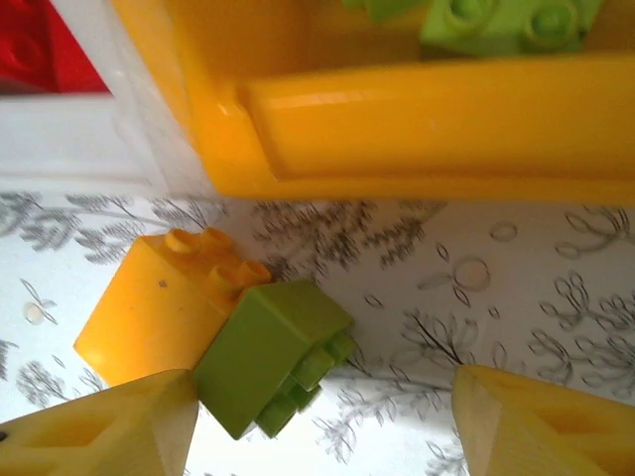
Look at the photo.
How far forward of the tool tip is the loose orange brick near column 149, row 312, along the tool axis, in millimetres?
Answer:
10 millimetres
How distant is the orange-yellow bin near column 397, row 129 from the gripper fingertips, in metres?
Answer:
0.06 metres
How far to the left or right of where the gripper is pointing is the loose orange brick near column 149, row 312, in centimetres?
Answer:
Left: 4 centimetres
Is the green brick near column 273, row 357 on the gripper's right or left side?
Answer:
Left
